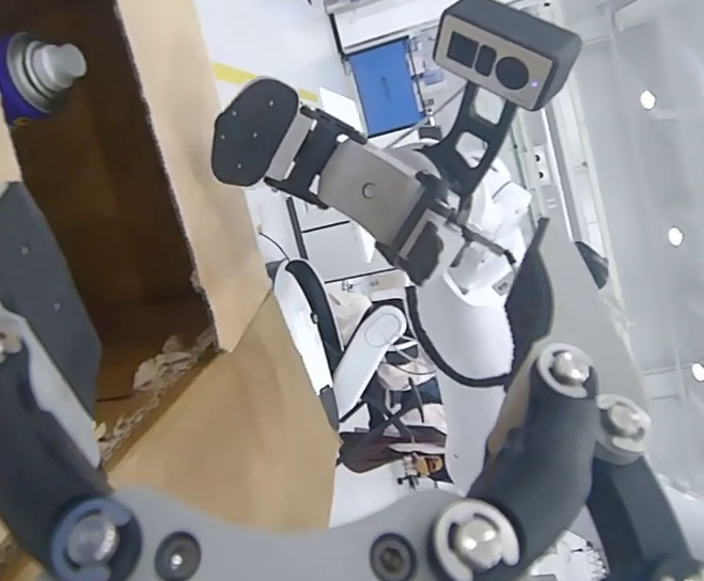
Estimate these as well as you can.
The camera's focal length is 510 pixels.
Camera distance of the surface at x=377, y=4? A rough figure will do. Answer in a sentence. The distance from the camera to the surface at x=377, y=4 comes out to 537 cm.
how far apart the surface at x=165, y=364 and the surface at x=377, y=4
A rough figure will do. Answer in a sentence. The surface at x=165, y=364 and the surface at x=377, y=4 are 609 cm apart.
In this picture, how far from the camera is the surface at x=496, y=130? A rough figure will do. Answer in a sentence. The camera sees the surface at x=496, y=130 at a depth of 30 cm.
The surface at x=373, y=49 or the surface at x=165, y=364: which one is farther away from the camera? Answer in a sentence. Seen from the camera, of the surface at x=373, y=49 and the surface at x=165, y=364 the further one is the surface at x=373, y=49.
